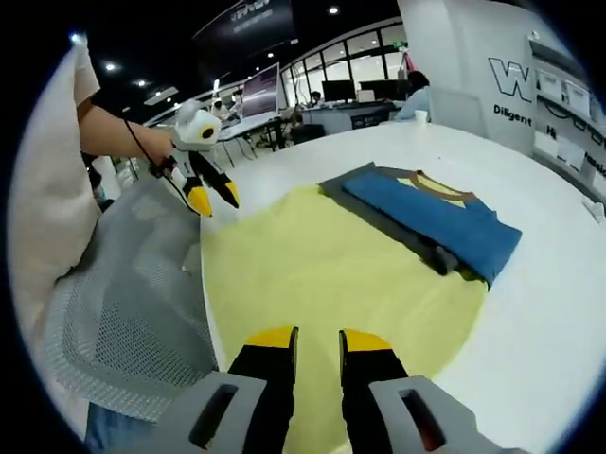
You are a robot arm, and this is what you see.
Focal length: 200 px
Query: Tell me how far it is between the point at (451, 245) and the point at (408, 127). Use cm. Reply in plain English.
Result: As the crow flies, the point at (451, 245) to the point at (408, 127) is 85.2 centimetres.
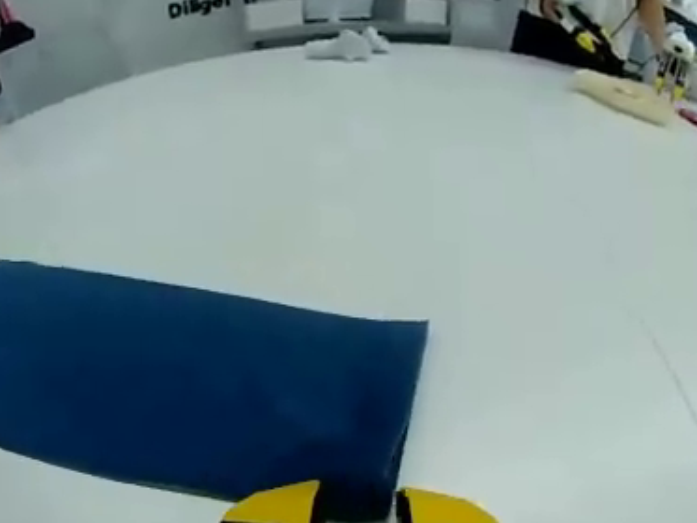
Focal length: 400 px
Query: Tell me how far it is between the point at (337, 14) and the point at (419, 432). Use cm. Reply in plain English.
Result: As the crow flies, the point at (337, 14) to the point at (419, 432) is 224.2 centimetres.
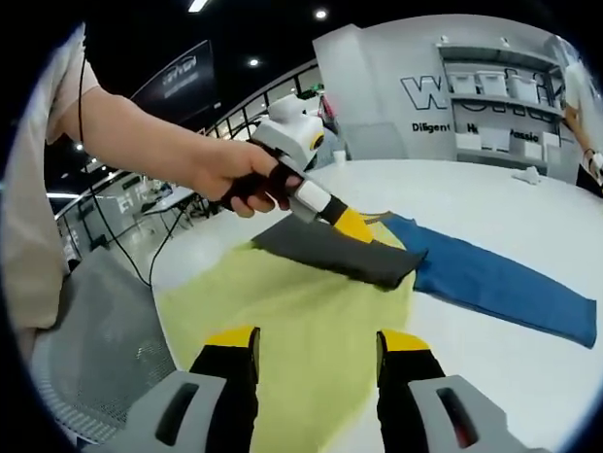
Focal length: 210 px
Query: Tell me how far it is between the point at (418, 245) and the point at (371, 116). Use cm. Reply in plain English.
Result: As the crow flies, the point at (418, 245) to the point at (371, 116) is 258.0 centimetres.
